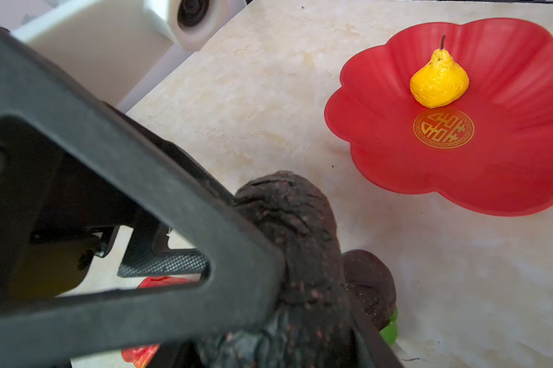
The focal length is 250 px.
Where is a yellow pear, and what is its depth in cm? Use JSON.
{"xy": [439, 82], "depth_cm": 28.4}
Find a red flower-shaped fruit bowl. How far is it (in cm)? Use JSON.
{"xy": [540, 126], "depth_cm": 24.8}
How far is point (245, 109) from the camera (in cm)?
43.5
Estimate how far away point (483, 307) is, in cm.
20.0
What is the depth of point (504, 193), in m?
0.212
